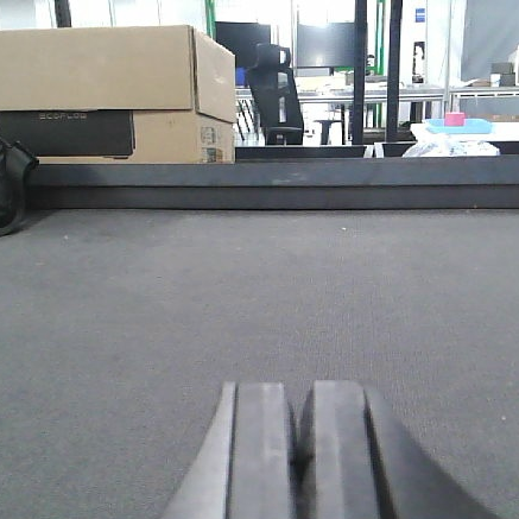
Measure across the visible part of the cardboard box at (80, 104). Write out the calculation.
Actual size: about 21.0 cm
Edge pixels: (80, 29), (80, 162)
Apparent size = 162 - 29 = 133 px
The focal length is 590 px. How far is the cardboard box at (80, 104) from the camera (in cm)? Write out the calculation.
Depth = focal length * actual size / apparent size = 590 * 21.0 / 133 = 93.2 cm
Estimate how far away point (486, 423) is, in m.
0.39
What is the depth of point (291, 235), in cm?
81.5
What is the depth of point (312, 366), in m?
0.47
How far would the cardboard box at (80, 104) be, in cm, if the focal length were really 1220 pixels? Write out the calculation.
Depth = focal length * actual size / apparent size = 1220 * 21.0 / 133 = 192.6 cm
